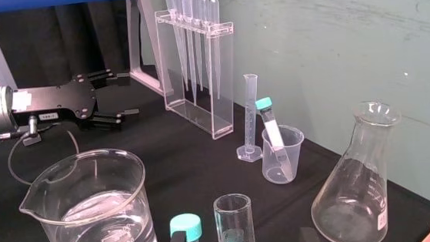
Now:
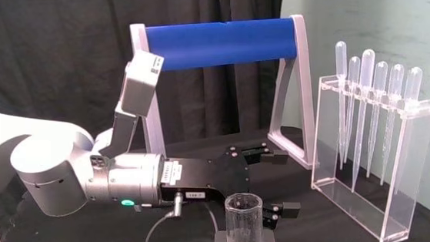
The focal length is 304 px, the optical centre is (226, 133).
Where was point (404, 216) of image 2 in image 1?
[226, 114]
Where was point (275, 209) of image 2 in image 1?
[118, 116]
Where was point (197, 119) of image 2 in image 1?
[61, 69]
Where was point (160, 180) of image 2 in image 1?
[10, 107]
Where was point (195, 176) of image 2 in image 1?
[44, 101]
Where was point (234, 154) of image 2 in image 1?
[80, 80]
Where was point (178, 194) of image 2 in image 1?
[32, 117]
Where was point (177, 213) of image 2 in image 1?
[32, 131]
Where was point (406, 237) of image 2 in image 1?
[232, 130]
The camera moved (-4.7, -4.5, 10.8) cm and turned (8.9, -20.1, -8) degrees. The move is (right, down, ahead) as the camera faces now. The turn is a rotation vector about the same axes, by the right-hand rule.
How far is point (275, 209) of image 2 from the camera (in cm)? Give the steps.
Match in image 1: (118, 116)
Lens distortion: small
Corrected for the turn = (118, 116) rotated by (-8.9, 20.1, 8) degrees = (229, 156)
Disparity in y = 156 − 209 = -53 px
Pixels from centre = 156 − 133 = 23 px
Depth = (focal length × move down − pixels from centre × move ahead) ÷ disparity = (304 × (-4.5) − 23 × 10.8) ÷ (-53) = (-1368 − 248.4) ÷ (-53) = -1616.4 ÷ (-53) = 30.5 cm
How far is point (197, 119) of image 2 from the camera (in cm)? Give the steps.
Match in image 1: (61, 69)
Lens distortion: small
Corrected for the turn = (61, 69) rotated by (-8.9, 20.1, 8) degrees = (189, 109)
Disparity in y = 109 − 119 = -10 px
Pixels from centre = 109 − 133 = -24 px
Depth = (focal length × move down − pixels from centre × move ahead) ÷ disparity = (304 × (-4.5) − (-24) × 10.8) ÷ (-10) = (-1368 − (-259.2)) ÷ (-10) = -1108.8 ÷ (-10) = 110.9 cm
